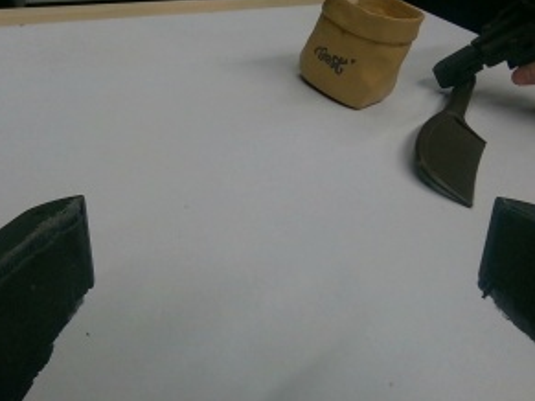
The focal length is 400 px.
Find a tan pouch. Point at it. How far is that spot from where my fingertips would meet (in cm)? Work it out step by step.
Where the fingertips would meet: pixel (284, 210), depth ~ 11.4 cm
Tan pouch: pixel (361, 50), depth ~ 30.4 cm
Ahead = object depth - fingertip depth = 30.4 - 11.4 = 19.0 cm
Right of the fingertips ~ 7.5 cm
Down from the fingertips ~ -10.9 cm
Straight-line distance = sqrt(ahead**2 + right**2 + down**2) = sqrt(19.0**2 + 7.5**2 + (-10.9)**2) = 23.2 cm
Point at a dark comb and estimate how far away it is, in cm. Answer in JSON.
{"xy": [447, 151], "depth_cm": 29.3}
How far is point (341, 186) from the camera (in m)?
0.254
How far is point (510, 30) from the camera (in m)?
0.358
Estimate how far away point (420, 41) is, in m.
0.513
